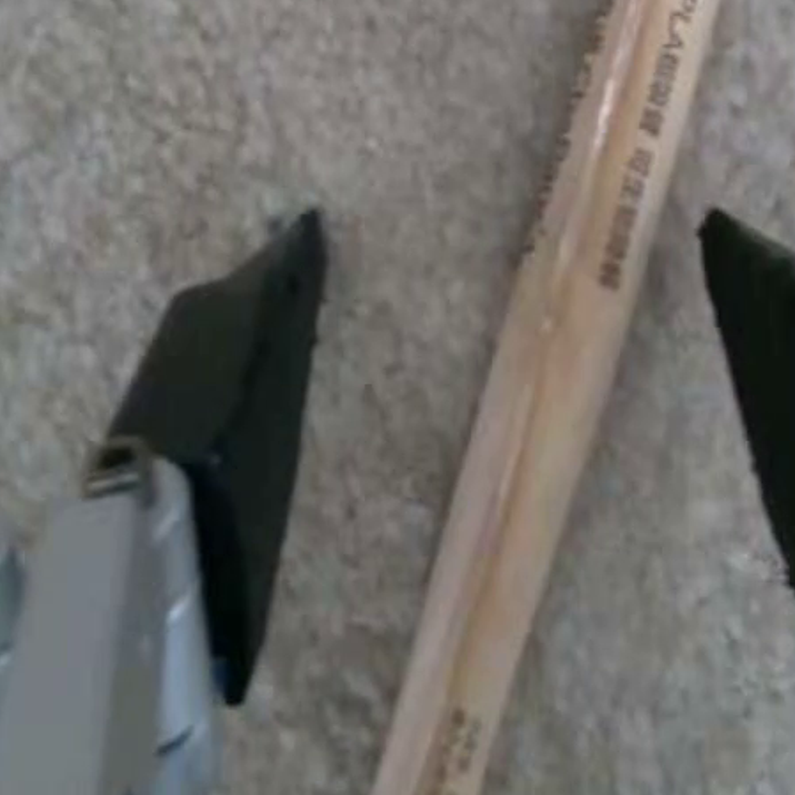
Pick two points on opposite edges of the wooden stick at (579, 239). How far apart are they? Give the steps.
Actual span ≈ 1.7 cm
Edge pixels: (534, 226), (646, 260)
Span in the image = √((646 − 534)² + (260 − 226)²) = 117 px
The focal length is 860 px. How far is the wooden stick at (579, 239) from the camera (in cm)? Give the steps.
Distance from the camera = focal length × actual span / span in the image = 860 × 1.7 / 117 = 12.5 cm
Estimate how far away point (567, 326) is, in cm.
12.7
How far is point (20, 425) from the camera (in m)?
0.13
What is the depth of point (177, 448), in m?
0.08
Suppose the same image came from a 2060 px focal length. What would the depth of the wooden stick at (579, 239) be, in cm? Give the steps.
Distance from the camera = focal length × actual span / span in the image = 2060 × 1.7 / 117 = 29.9 cm
